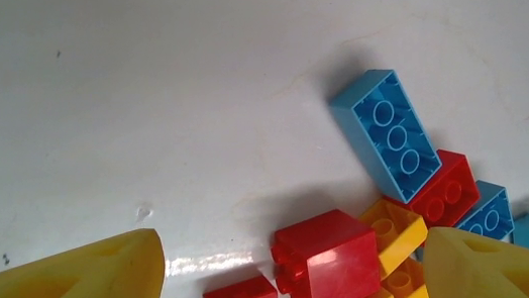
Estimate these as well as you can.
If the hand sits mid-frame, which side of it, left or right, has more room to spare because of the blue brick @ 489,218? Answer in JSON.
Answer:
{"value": "left"}
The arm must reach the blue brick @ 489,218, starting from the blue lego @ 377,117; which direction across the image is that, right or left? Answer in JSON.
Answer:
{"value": "right"}
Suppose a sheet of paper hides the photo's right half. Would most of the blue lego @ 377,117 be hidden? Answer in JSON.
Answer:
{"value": "yes"}
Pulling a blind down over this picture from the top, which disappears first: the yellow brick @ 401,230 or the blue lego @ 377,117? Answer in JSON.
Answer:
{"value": "the blue lego"}
